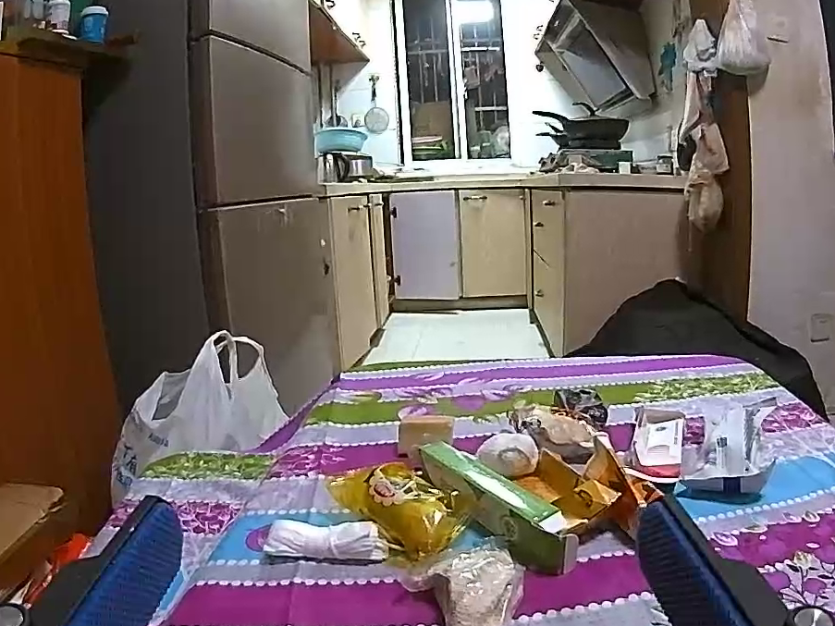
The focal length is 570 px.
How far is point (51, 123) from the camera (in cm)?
86.1
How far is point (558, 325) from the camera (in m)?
2.137
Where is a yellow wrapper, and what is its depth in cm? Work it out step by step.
Location: (419, 519)
Edge pixels: (378, 527), (419, 475)
Size in pixels = √((419 - 378)² + (527 - 475)²) = 66 px
Actual size ≈ 4.8 cm
Distance from the camera = focal length · actual size / size in pixels = 570 · 4.8 / 66 = 41.5 cm
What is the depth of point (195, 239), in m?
1.051
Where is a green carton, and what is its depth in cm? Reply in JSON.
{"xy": [537, 532], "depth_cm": 35.9}
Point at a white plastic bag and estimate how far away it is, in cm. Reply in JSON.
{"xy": [188, 411], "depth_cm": 84.3}
